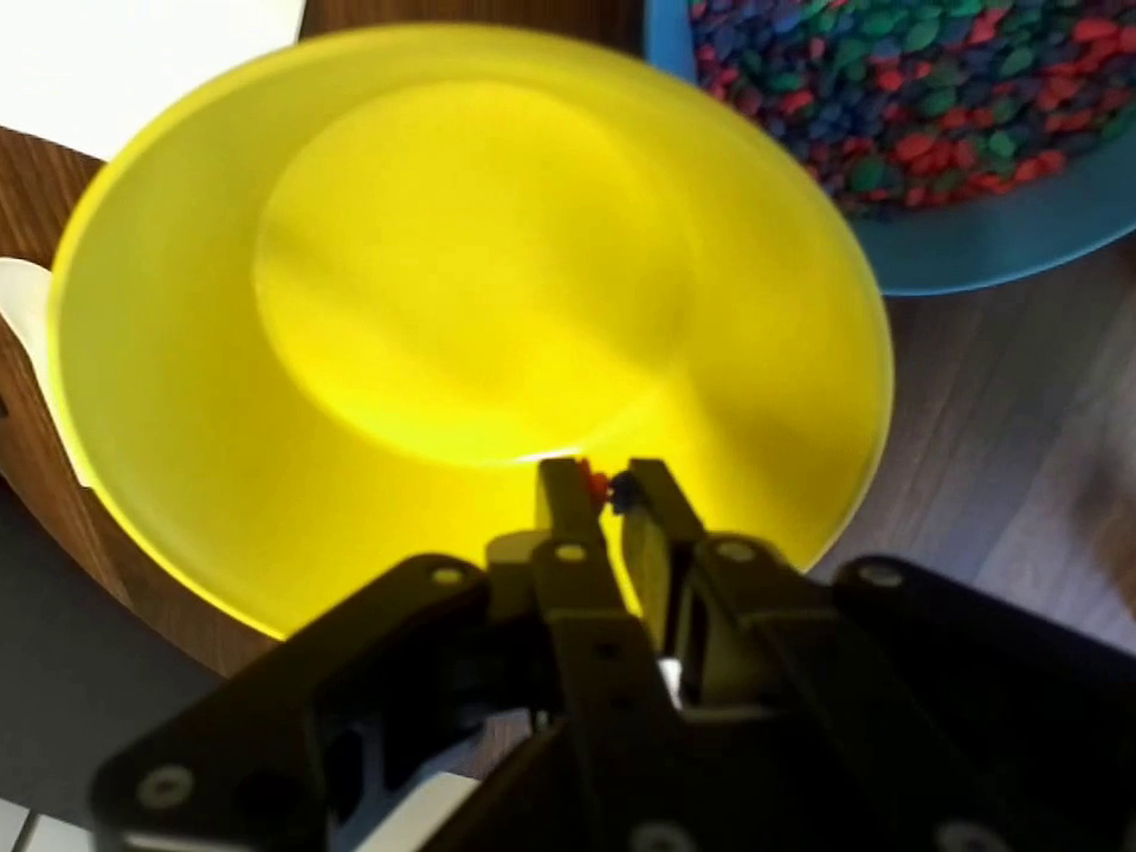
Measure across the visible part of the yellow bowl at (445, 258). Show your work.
Real span ≈ 16.1 cm
Opposite edges: (51, 369), (864, 260)
Span in the image = √((864 − 51)² + (369 − 260)²) = 820 px
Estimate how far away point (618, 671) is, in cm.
9.4
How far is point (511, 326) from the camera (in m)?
0.242
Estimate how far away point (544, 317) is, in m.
0.239
